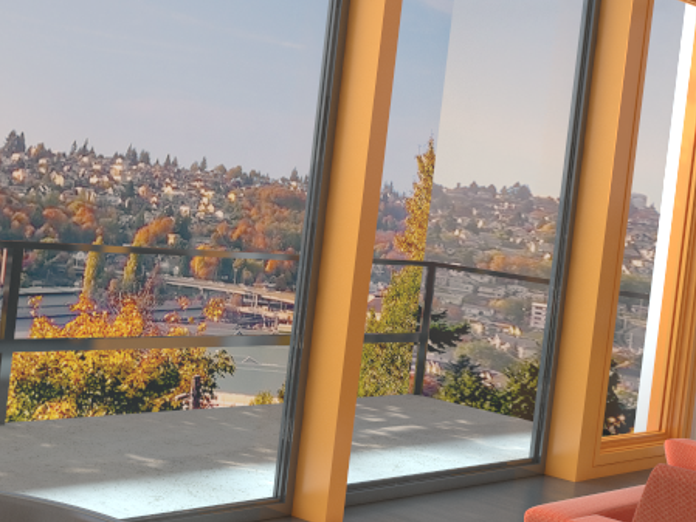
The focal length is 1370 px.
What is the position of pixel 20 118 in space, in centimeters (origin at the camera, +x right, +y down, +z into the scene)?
(-101, -44, 416)

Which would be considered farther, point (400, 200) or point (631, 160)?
point (631, 160)

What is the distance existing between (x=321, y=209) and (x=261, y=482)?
3.52 ft

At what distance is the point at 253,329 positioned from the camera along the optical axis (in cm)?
516

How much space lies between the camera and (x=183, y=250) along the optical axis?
4809mm

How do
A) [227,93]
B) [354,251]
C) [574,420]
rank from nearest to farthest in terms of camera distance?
[227,93], [354,251], [574,420]

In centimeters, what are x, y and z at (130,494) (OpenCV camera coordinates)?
(-75, 81, 476)

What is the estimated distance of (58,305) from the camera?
438 cm

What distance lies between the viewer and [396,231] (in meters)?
5.80

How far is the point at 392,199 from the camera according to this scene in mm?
5761

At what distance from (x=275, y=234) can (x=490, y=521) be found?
1.57 m

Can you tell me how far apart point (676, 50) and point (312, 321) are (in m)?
3.07

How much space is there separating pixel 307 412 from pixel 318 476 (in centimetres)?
25

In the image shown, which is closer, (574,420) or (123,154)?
(123,154)

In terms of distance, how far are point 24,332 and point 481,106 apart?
267 cm

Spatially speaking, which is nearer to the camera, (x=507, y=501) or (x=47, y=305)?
(x=47, y=305)

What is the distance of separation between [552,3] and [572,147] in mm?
732

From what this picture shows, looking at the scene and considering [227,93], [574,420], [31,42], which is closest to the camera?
[31,42]

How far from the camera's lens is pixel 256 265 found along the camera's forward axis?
5.13 metres

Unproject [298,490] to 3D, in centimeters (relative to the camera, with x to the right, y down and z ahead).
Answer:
(-20, 89, 542)

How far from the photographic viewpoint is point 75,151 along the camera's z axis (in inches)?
171

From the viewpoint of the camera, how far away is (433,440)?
20.4 feet

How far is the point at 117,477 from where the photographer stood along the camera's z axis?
4688mm
